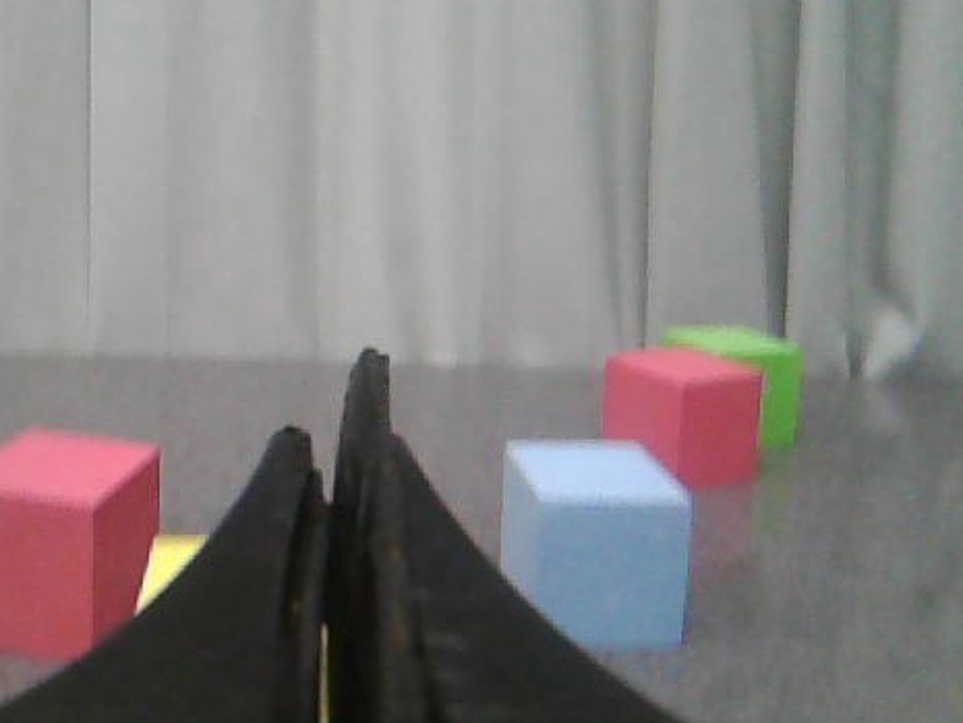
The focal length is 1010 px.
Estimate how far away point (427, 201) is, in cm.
79.6
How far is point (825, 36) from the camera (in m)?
0.75
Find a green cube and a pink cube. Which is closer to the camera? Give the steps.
Green cube: at (744, 344), depth: about 63.8 cm
Pink cube: at (52, 516), depth: about 36.8 cm
Compare the depths: 36.8 < 63.8
Closer: pink cube
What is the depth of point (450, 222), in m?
0.80
